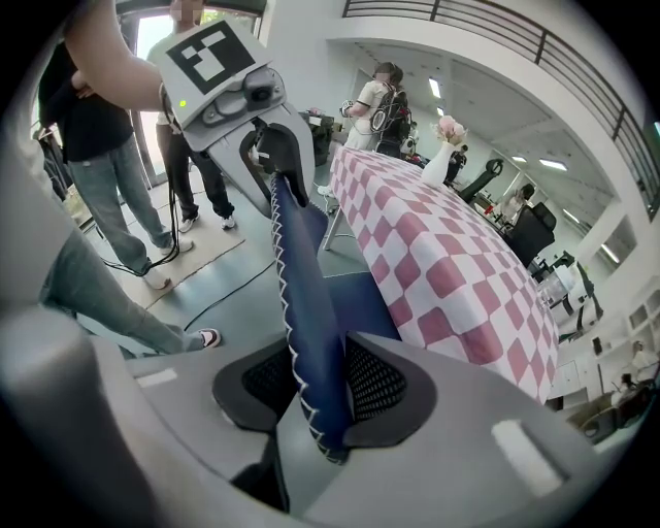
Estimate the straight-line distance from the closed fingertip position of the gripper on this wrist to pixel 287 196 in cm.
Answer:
12.8

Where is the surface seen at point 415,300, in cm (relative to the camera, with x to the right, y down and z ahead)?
(20.0, 10.0, 32.9)

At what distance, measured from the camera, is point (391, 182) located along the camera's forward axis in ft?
1.552

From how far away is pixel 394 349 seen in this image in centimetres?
7.6

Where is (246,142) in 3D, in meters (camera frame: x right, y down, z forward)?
(-0.078, -0.110, 0.118)

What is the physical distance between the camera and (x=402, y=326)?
37.3cm

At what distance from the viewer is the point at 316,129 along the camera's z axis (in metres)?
1.960

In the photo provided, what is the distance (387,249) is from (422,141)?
6.909 meters

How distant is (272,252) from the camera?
1110 millimetres

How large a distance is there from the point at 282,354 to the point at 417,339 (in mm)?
369

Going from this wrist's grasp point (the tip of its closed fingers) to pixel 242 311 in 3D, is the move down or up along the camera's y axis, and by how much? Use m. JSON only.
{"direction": "down", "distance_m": 0.254}

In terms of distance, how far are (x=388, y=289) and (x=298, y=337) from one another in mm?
403

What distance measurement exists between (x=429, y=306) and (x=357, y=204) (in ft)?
1.448

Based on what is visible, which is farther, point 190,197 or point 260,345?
point 190,197

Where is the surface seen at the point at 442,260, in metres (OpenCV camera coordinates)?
(0.219, 0.005, 0.260)

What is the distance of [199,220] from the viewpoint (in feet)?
3.772

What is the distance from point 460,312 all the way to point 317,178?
2.326 m

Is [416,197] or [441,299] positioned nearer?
[441,299]

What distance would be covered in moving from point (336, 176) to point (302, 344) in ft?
2.796

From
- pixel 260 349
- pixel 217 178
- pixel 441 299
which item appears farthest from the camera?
pixel 217 178

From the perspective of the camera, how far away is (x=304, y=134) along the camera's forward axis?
5.52 inches

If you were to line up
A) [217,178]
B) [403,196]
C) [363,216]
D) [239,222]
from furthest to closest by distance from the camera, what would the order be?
[239,222]
[217,178]
[363,216]
[403,196]

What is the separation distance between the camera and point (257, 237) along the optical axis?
1170 millimetres

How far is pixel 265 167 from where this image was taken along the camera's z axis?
1.893 meters

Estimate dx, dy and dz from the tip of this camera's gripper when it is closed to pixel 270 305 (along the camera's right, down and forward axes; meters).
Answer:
(-0.335, 0.227, 0.751)

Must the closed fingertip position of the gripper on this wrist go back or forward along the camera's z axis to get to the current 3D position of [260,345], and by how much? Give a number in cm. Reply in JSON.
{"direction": "back", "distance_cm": 3.2}

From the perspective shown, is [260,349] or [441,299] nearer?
[260,349]
